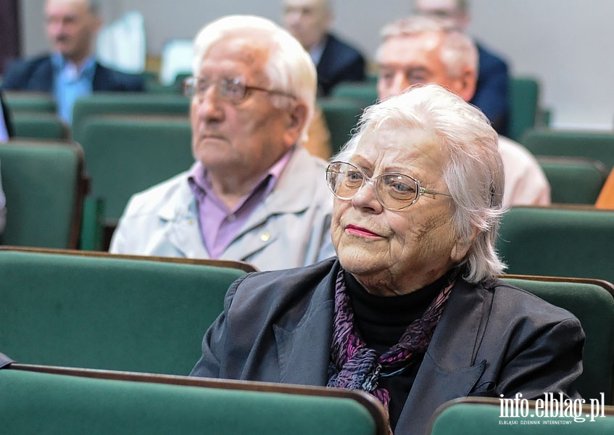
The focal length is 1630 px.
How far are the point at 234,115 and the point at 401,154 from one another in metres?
1.62

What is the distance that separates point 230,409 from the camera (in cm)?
187

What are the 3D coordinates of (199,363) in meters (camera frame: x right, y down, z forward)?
(-0.20, 0.27, 3.00)

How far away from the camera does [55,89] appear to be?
361 inches

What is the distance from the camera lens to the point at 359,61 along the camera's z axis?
1025 cm

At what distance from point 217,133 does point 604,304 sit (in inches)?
66.9

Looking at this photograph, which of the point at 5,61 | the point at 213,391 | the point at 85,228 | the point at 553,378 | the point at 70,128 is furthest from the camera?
the point at 5,61

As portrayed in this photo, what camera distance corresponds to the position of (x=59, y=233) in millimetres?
4784

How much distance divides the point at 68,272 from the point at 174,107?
3.88 metres

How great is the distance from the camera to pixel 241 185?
4443 mm

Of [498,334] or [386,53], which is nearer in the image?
[498,334]

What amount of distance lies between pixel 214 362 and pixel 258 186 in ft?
4.78

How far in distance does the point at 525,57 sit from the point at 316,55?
3.62 m

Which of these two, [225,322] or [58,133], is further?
[58,133]

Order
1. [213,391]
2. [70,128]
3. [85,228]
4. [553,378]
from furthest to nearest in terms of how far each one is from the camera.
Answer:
[70,128]
[85,228]
[553,378]
[213,391]

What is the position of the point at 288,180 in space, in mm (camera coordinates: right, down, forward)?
(-48, -100, 4351)

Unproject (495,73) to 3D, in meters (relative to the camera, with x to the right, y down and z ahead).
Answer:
(1.02, -0.78, 8.86)

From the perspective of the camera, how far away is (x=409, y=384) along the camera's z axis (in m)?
2.77

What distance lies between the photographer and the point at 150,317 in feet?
10.6

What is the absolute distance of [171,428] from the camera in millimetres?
1890

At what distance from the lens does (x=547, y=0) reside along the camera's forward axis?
13381mm

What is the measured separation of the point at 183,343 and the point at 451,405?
4.63 feet
